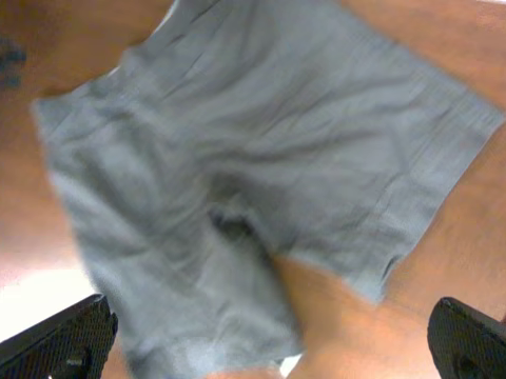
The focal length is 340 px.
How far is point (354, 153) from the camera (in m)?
0.451
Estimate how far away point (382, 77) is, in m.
0.456
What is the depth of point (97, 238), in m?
0.521
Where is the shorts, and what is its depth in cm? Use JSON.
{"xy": [272, 137], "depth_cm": 48.1}
